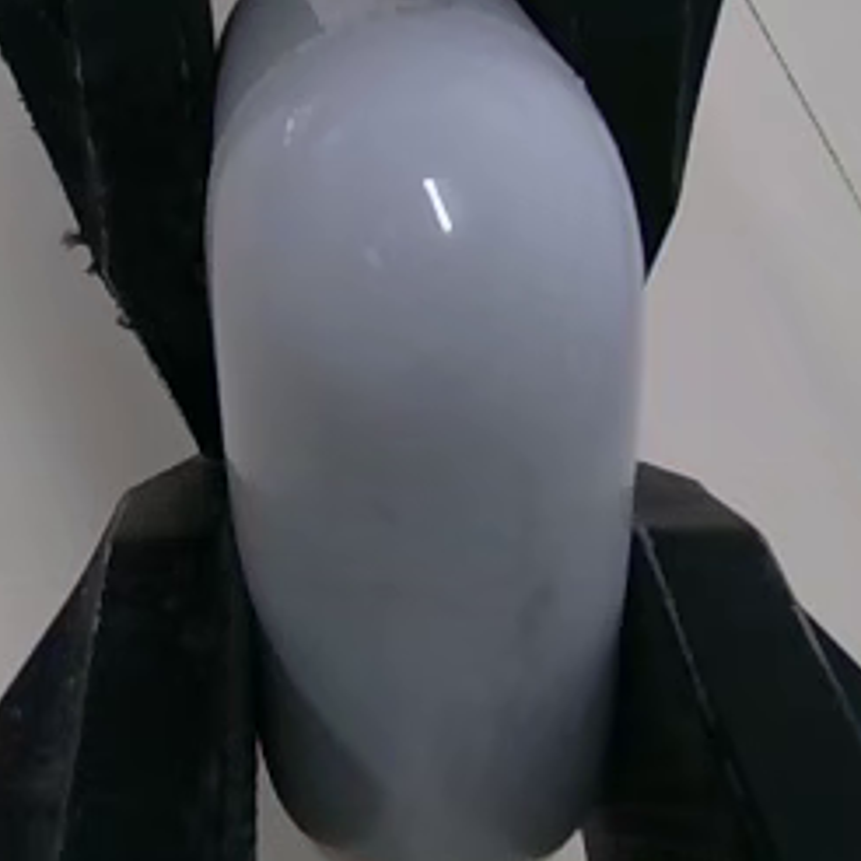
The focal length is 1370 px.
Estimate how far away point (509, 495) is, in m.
0.07
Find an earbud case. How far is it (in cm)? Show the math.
Location: (425, 523)
Endpoints: (222, 413), (638, 413)
Apparent size = 638 - 222 = 416 px
True size ≈ 2.1 cm
Distance = focal length × true size / apparent size = 1370 × 2.1 / 416 = 6.9 cm
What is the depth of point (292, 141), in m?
0.07
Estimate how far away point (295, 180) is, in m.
0.07
